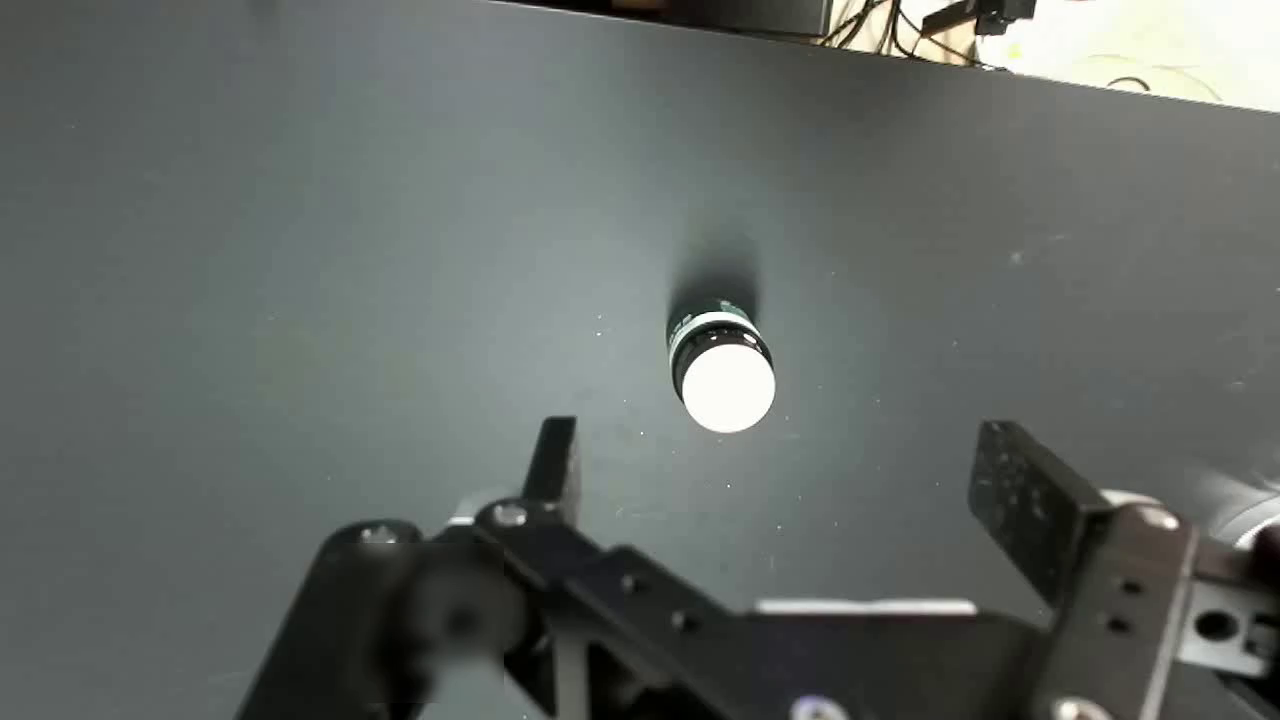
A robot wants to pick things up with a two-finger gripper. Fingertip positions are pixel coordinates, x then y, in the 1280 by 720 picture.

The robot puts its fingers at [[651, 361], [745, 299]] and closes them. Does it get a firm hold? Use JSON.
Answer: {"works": false, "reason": "slips"}

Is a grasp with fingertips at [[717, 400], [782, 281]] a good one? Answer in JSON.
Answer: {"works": false, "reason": "finger_hits_object"}

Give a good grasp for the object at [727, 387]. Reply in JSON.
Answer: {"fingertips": [[666, 392], [784, 345]]}

